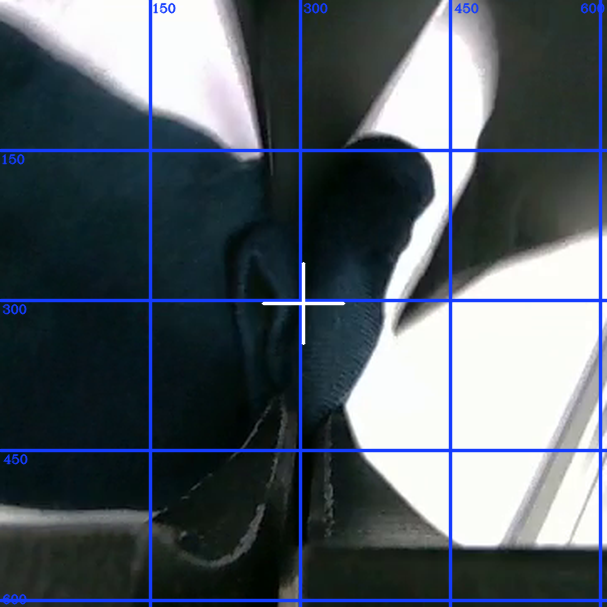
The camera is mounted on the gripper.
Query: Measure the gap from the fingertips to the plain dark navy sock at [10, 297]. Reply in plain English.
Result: Measured from the fingertips, the plain dark navy sock at [10, 297] is 6.7 cm away.
